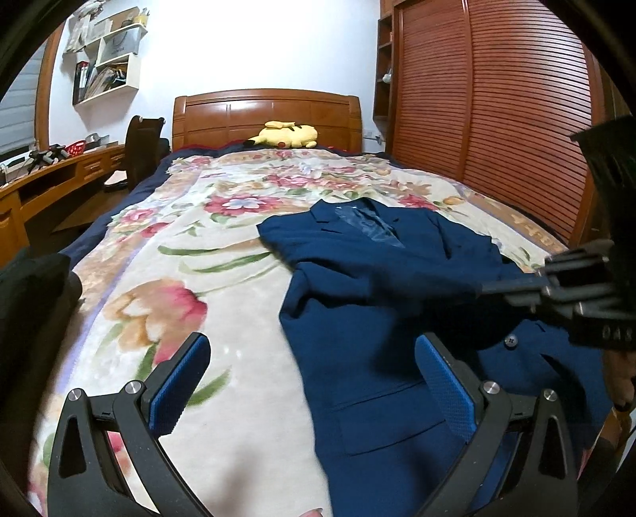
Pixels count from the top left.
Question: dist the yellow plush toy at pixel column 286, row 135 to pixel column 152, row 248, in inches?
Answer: approx. 51.4 in

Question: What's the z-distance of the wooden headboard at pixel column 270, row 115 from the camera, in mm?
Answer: approx. 1474 mm

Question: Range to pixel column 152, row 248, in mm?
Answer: approx. 374 mm

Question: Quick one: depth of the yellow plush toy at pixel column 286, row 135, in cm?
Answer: approx. 139.6 cm

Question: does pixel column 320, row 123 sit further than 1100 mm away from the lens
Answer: yes

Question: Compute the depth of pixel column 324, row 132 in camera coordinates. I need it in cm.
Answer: approx. 161.9 cm

